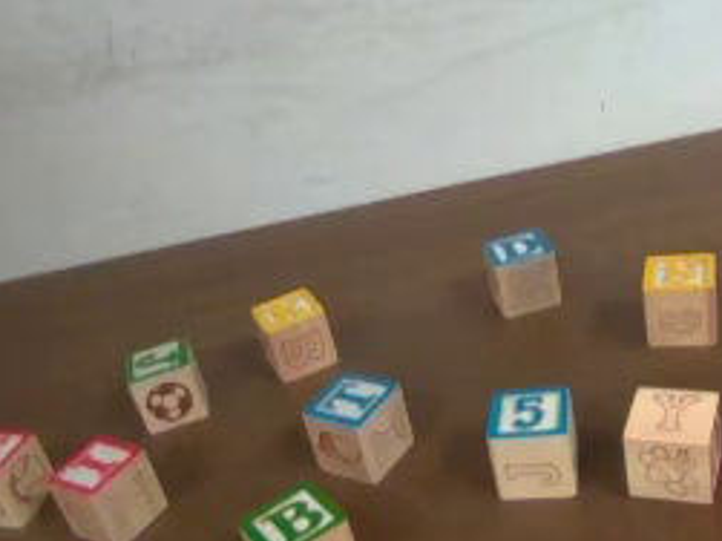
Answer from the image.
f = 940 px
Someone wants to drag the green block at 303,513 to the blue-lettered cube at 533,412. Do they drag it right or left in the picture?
right
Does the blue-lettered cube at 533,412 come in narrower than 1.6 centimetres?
No.
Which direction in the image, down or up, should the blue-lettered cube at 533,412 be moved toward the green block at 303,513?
down
